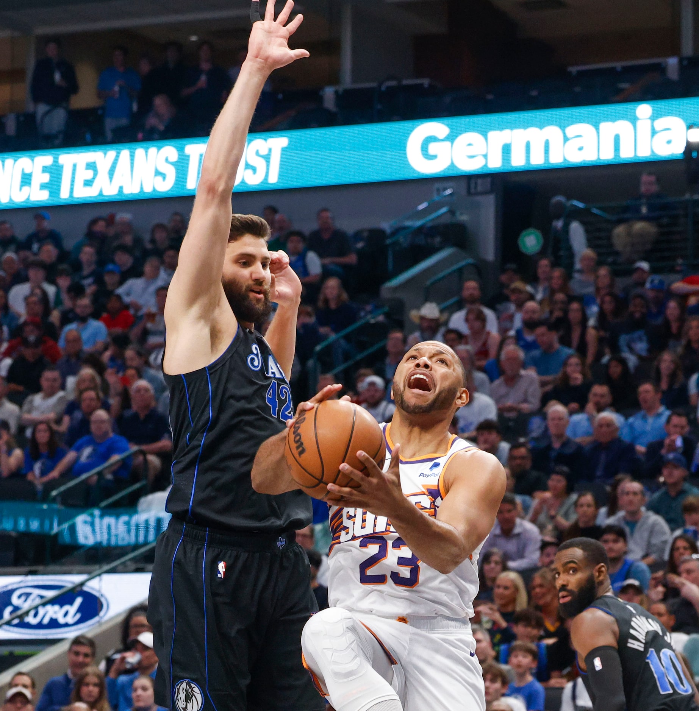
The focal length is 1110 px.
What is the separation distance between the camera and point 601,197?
18.3m

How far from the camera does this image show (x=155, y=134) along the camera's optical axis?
17.2m

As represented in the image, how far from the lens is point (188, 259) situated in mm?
3557

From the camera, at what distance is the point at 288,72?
20.7m

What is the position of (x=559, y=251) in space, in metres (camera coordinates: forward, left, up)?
(15.13, -2.86, 1.41)

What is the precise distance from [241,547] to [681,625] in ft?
16.6

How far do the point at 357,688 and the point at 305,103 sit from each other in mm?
15290

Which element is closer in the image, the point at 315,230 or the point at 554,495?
the point at 554,495

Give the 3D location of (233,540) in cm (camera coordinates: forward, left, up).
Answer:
(370, 39, -62)

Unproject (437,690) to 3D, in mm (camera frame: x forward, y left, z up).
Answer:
(3732, -295, -1125)

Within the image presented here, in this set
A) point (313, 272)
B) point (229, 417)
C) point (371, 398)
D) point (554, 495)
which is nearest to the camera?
point (229, 417)

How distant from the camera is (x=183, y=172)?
16.8 metres

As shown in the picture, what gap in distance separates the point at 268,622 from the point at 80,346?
1066 centimetres

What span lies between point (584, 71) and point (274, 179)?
16.7 ft

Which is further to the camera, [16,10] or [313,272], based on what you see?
[16,10]

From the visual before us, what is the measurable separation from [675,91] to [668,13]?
5.81 metres

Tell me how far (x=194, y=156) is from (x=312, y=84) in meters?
4.99

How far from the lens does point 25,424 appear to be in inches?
513

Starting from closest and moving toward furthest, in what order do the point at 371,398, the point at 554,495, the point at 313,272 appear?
the point at 554,495
the point at 371,398
the point at 313,272

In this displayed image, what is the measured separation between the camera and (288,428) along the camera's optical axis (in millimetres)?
3408

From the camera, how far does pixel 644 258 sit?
14.5 meters

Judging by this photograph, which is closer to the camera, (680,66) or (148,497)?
(148,497)

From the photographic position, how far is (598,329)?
1215 centimetres
